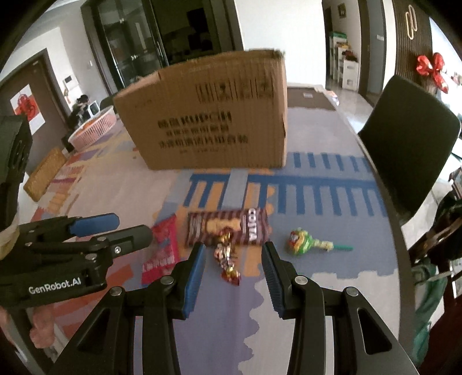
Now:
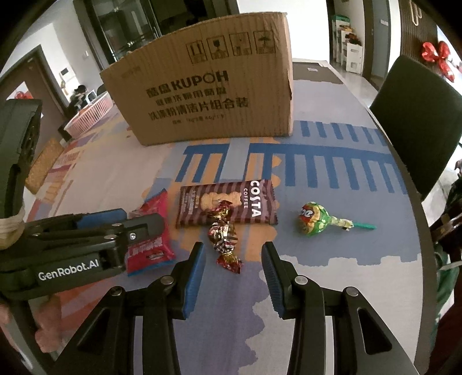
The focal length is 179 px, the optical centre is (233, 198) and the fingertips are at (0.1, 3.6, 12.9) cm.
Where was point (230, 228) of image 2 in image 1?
[231, 248]
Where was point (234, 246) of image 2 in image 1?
[234, 263]
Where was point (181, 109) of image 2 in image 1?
[188, 141]
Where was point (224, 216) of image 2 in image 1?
[226, 240]
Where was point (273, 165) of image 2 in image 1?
[268, 195]
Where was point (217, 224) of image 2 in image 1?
[221, 246]
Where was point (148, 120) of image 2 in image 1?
[157, 147]
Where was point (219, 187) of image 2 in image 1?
[221, 213]
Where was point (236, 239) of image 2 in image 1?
[236, 258]
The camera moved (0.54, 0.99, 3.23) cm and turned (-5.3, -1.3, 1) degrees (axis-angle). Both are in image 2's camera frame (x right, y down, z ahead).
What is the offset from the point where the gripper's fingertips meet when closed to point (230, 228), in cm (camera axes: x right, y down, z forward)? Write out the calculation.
Same point in image 1: (231, 248)
Lens distortion: small
With the camera's turn undone = (231, 248) rotated by (5.3, 1.3, -1) degrees = (236, 231)
Shift in x = 236 - 230 = 6 px, too small to triangulate
Depth ≈ 13.6 cm
Right of the camera = (x - centre x) × depth / focal length = (230 - 233) × 13.6 / 179 = -0.2 cm
Down from the camera = (y - centre y) × depth / focal length = (228 - 198) × 13.6 / 179 = 2.3 cm
From the fingertips = (right, down, depth) - fingertips = (-0.2, 2.3, 13.6) - (0.1, 3.6, 12.9) = (-0.3, -1.3, 0.7) cm
Would closing now pinch that exact spot? maybe
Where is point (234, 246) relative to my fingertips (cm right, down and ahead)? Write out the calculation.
Same point in image 1: (234, 263)
Lens distortion: small
With the camera's turn undone = (234, 263) rotated by (5.3, 1.3, -1) degrees = (239, 245)
Shift in x = 239 - 234 = 5 px, too small to triangulate
Depth ≈ 13.2 cm
Right of the camera = (x - centre x) × depth / focal length = (234 - 233) × 13.2 / 179 = 0.1 cm
Down from the camera = (y - centre y) × depth / focal length = (246 - 198) × 13.2 / 179 = 3.5 cm
From the fingertips = (right, down, depth) - fingertips = (0.1, 3.5, 13.2) - (0.1, 3.6, 12.9) = (0.0, -0.1, 0.3) cm
Would closing now pinch that exact spot? yes
